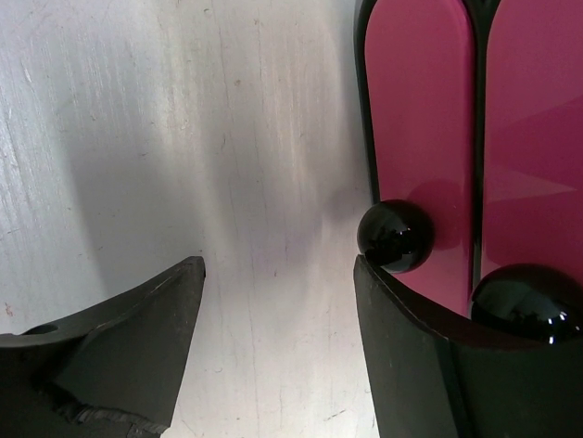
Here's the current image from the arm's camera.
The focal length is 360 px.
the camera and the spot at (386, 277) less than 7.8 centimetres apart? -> Nope
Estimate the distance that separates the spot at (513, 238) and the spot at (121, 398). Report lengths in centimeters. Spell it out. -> Eleven centimetres
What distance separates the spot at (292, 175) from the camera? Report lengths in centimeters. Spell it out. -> Sixteen centimetres
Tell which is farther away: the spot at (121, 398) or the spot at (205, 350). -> The spot at (205, 350)
